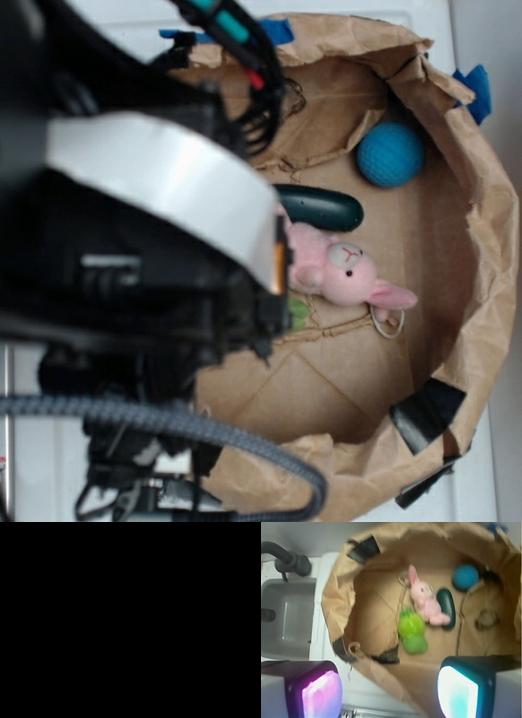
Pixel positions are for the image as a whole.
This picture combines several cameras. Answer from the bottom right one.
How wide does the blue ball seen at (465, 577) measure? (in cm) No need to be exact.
Roughly 4 cm.

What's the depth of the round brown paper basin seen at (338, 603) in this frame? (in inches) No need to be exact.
Somewhere near 6 in.

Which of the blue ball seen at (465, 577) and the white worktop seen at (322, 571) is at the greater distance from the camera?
I'd go with the white worktop.

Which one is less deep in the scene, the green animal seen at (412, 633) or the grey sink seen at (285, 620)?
The green animal is nearer.

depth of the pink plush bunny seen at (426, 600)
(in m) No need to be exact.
Roughly 0.20 m.

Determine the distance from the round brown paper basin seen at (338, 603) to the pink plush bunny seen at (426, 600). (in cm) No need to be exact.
Close to 13 cm.

